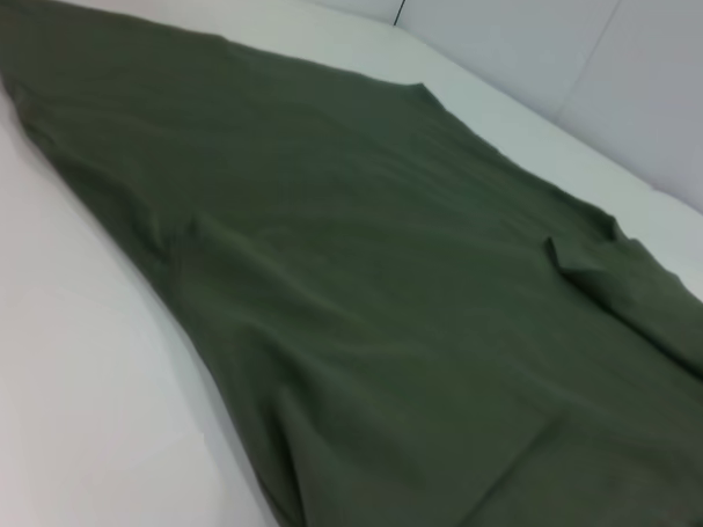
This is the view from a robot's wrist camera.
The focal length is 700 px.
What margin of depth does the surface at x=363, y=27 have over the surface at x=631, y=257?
From the camera, the surface at x=363, y=27 is more distant than the surface at x=631, y=257 by 58.4 cm.

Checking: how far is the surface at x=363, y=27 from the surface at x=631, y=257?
The surface at x=631, y=257 lies at a distance from the surface at x=363, y=27 of about 73.0 cm.

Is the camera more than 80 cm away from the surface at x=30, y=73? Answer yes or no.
No.

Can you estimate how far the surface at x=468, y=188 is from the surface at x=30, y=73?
The straight-line distance between the surface at x=30, y=73 and the surface at x=468, y=188 is 36.5 cm.

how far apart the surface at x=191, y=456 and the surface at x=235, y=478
Straight-line distance, the surface at x=191, y=456 to the surface at x=235, y=478: 1.8 cm.

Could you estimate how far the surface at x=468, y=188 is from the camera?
The distance from the camera to the surface at x=468, y=188 is 64.1 cm.

